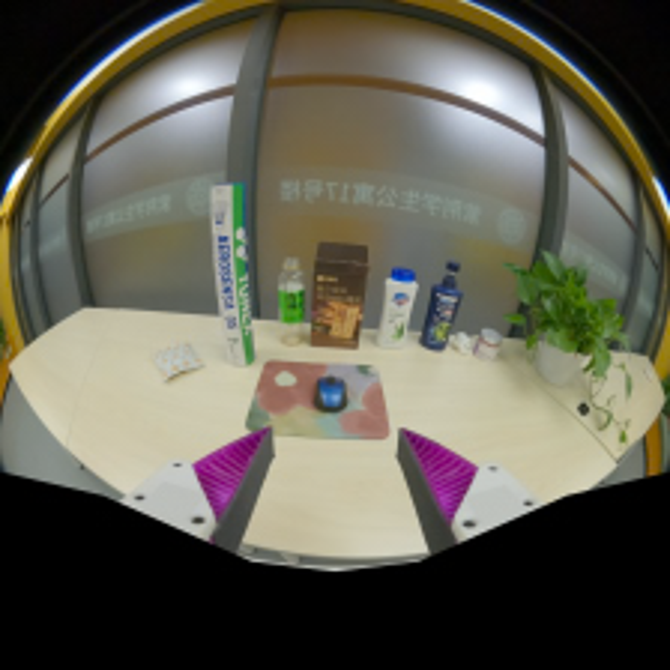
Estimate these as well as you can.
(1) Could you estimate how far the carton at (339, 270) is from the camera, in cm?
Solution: Depth: 54.5 cm.
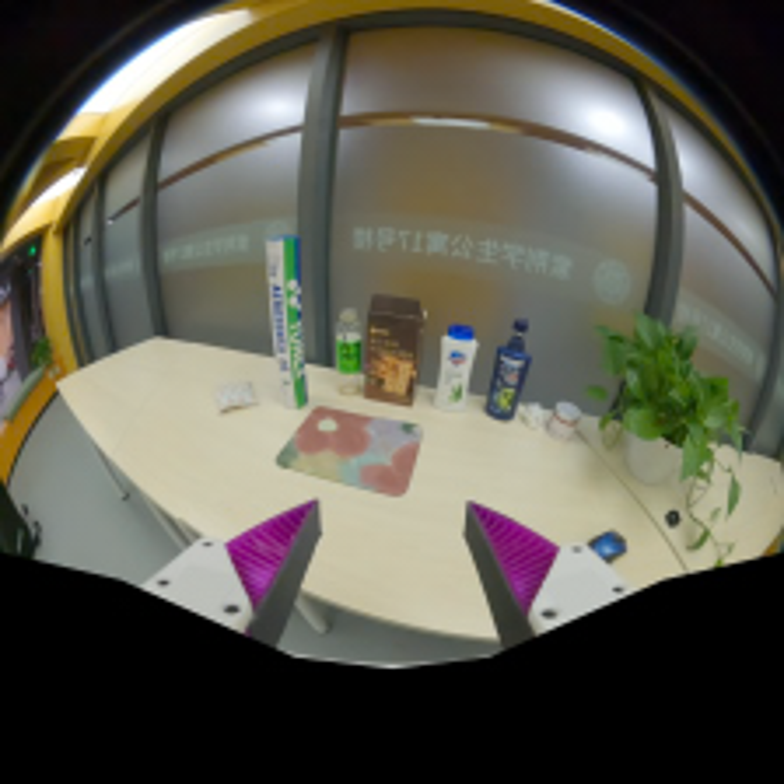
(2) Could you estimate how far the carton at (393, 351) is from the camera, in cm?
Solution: Depth: 66.7 cm.
